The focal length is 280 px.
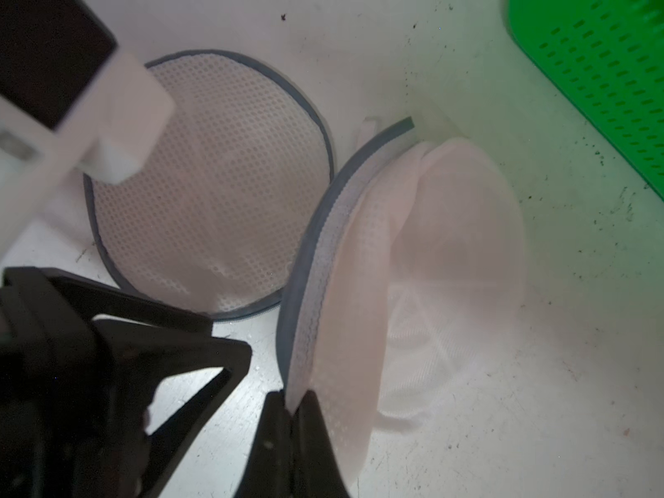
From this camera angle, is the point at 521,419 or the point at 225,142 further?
the point at 521,419

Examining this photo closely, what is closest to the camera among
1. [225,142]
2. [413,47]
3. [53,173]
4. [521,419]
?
[53,173]

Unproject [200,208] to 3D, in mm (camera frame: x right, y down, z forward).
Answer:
(-87, -24, 173)

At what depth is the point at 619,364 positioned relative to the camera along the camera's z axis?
0.247 metres

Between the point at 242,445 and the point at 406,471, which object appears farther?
the point at 406,471

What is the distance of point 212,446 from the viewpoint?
0.183 meters

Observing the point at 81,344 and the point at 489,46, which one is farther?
the point at 489,46

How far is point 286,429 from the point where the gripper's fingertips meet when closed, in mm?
19

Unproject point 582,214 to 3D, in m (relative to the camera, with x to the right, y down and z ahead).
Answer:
(0.183, -0.024, 0.233)

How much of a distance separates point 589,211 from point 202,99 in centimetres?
28.7

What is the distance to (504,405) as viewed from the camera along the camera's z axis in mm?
228

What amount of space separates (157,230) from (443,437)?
9.65 inches

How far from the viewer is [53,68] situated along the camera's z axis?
57 mm

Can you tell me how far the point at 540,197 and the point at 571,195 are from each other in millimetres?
24

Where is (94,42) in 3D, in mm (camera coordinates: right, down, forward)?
(-61, -50, 64)

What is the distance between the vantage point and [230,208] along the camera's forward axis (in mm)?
177

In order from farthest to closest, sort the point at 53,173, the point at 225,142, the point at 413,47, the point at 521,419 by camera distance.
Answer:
1. the point at 521,419
2. the point at 413,47
3. the point at 225,142
4. the point at 53,173

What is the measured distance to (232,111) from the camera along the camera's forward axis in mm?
174

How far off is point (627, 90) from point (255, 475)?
26.9 centimetres

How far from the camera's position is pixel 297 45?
0.594 feet

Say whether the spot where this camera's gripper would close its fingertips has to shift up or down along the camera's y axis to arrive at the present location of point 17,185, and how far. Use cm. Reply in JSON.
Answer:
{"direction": "up", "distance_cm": 6.5}

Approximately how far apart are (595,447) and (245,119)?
0.351 metres

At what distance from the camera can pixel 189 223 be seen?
17.2 cm

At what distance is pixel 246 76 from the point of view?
0.574ft

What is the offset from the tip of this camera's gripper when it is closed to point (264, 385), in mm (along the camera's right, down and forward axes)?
(-36, 38, 94)

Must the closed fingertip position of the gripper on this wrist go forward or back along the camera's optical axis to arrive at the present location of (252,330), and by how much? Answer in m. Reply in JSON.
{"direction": "forward", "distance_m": 0.090}

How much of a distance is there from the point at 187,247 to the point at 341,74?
14.9 centimetres
